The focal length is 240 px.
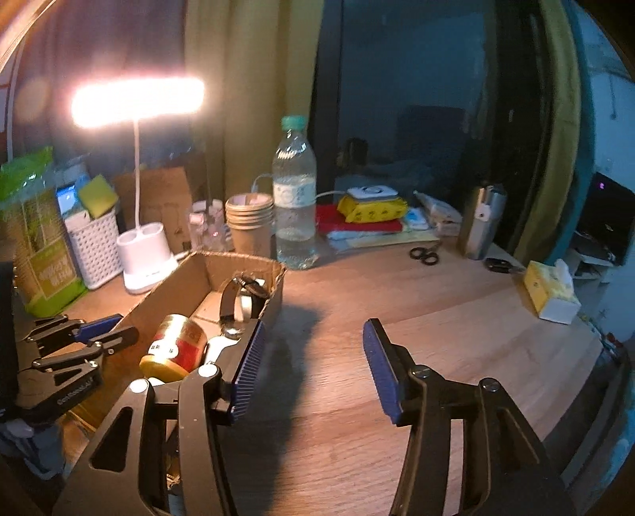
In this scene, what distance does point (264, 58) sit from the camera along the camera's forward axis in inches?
13.83

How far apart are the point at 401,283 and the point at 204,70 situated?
0.53 metres

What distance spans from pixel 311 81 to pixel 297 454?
22.14 inches

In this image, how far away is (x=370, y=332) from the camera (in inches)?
4.23

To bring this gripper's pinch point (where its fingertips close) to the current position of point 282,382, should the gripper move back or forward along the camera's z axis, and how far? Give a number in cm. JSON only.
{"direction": "forward", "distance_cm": 9.3}

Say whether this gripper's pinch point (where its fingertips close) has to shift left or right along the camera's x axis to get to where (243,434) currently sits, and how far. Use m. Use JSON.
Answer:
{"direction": "left", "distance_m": 0.063}

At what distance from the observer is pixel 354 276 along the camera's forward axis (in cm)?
38.3

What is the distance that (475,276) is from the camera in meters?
0.38

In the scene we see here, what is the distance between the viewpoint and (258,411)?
0.629 ft

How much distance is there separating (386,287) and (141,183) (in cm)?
43.7

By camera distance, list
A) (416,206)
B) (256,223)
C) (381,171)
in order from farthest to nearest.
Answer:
(381,171)
(416,206)
(256,223)

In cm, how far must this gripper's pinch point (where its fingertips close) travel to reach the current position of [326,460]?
13.2

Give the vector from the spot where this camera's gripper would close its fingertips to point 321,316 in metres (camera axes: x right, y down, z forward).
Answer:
(0.009, 0.036, 0.178)

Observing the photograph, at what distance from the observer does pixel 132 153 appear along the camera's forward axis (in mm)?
380

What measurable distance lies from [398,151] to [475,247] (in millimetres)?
381

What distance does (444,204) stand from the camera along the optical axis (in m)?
0.53

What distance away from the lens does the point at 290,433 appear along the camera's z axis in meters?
0.17

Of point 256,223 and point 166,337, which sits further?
point 256,223

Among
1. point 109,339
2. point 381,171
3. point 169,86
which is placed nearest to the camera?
point 109,339

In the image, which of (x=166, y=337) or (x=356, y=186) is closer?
(x=166, y=337)

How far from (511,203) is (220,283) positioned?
3.677 feet

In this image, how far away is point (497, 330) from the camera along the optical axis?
0.27m

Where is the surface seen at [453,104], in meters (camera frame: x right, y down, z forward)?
(0.479, -0.532, 0.615)

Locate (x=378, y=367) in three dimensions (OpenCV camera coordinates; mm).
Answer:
(26, 43, 89)

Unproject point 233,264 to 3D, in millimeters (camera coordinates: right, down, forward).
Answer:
(-103, 7, 303)

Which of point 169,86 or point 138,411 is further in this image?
point 169,86

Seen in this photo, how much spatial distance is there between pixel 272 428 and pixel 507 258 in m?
0.56
